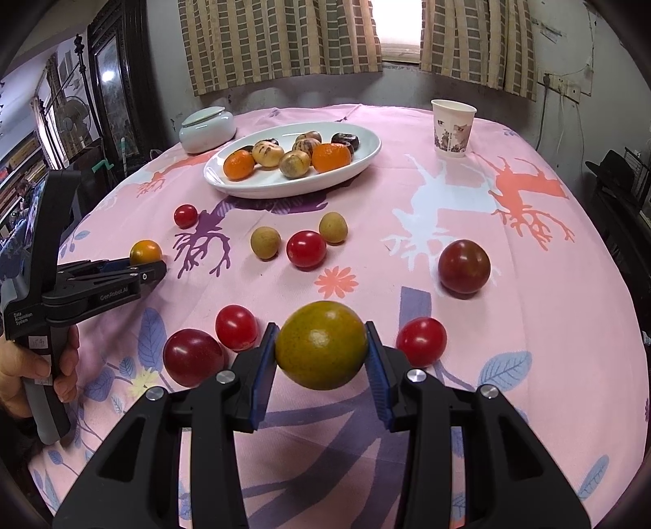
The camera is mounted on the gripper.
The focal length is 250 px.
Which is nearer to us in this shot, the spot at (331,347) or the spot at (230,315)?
spot at (331,347)
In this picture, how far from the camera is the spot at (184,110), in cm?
111.2
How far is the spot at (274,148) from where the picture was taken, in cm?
31.6
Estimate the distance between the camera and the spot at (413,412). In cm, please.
6.2
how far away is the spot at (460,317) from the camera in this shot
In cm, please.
15.7
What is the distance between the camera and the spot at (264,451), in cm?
11.2
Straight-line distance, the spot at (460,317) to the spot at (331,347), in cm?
11.6
